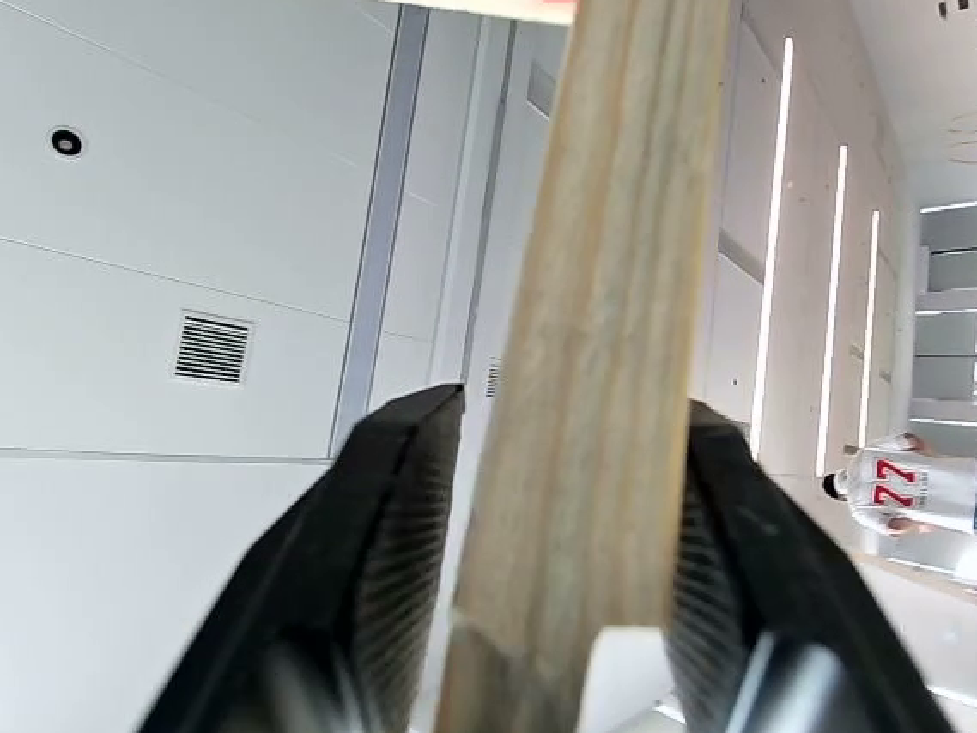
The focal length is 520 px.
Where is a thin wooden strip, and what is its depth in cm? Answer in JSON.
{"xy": [570, 543], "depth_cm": 6.5}
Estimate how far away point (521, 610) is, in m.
0.064
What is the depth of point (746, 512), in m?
0.060
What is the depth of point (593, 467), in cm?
6.6
